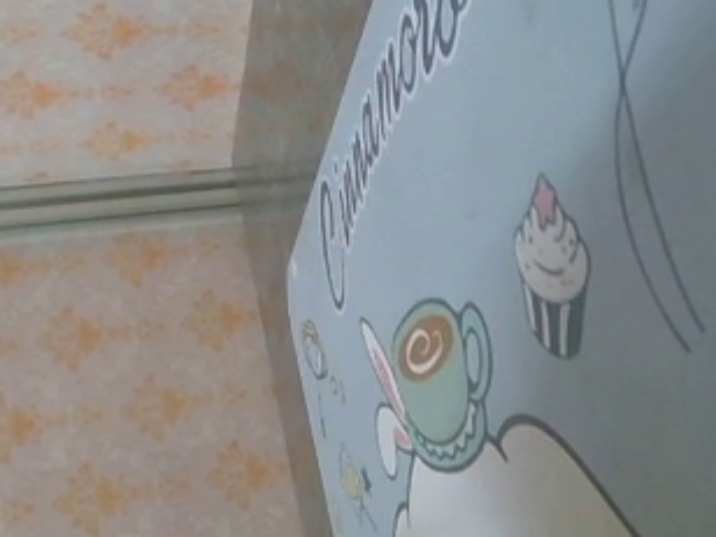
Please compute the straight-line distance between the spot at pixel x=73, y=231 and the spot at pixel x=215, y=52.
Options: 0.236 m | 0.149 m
0.236 m
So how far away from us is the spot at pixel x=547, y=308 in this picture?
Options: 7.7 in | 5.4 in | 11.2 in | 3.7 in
3.7 in
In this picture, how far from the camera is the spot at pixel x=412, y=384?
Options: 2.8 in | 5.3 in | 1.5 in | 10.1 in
5.3 in
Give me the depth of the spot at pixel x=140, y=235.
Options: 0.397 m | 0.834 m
0.834 m
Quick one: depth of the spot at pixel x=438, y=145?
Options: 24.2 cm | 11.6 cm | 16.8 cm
11.6 cm
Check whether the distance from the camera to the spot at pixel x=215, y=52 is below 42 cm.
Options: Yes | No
No
